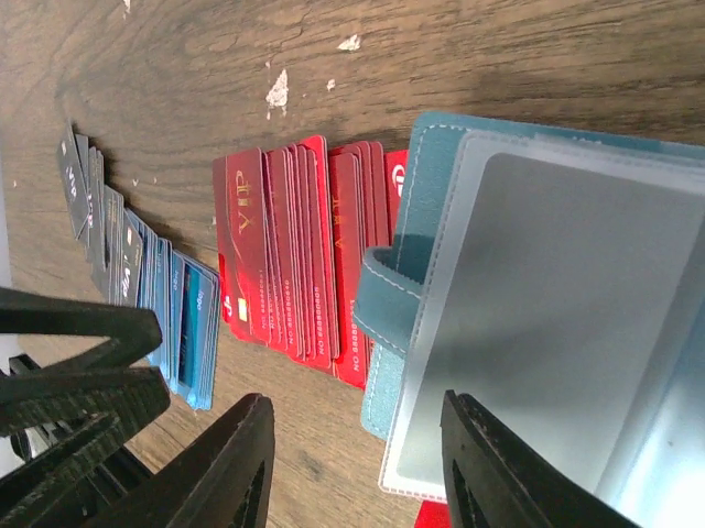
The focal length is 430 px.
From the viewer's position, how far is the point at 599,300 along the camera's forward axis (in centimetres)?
9.5

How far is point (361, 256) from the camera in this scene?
155mm

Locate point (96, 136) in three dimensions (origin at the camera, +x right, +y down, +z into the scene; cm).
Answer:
(-19.1, -9.5, 32.0)

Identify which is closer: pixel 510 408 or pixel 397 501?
pixel 510 408

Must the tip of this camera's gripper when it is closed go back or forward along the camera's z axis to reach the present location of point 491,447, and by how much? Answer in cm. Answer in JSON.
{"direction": "back", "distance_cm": 2.6}

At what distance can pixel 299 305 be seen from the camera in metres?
0.177

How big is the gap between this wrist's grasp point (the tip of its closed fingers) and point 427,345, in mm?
25

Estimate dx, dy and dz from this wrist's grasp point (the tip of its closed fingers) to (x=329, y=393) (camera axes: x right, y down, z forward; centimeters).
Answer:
(-1.0, 2.2, 9.2)

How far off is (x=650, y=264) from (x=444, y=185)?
0.160ft

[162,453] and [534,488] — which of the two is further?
[162,453]

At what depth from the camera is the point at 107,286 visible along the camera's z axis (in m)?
0.324

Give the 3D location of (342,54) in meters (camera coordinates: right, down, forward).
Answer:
(-0.003, -0.080, 0.163)

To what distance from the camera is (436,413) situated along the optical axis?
0.366 ft

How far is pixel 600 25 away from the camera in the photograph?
0.357 feet

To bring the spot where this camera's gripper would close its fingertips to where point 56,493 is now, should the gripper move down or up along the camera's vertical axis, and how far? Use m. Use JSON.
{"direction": "down", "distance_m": 0.030}

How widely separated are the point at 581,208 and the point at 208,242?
0.192 m

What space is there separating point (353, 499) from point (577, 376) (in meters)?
0.125

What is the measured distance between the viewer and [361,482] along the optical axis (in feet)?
0.592

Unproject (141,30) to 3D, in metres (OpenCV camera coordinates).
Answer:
(-0.128, -0.143, 0.260)

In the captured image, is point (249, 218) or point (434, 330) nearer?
point (434, 330)

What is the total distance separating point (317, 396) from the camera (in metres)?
0.193

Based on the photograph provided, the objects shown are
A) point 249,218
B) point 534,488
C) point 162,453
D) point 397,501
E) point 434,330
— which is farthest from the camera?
point 162,453

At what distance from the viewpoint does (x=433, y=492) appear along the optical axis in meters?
0.117

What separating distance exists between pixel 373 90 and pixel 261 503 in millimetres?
134

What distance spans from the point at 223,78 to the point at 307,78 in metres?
0.061

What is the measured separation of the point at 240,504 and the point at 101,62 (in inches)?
12.97

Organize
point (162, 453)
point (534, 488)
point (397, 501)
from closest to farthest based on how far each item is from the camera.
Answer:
point (534, 488)
point (397, 501)
point (162, 453)
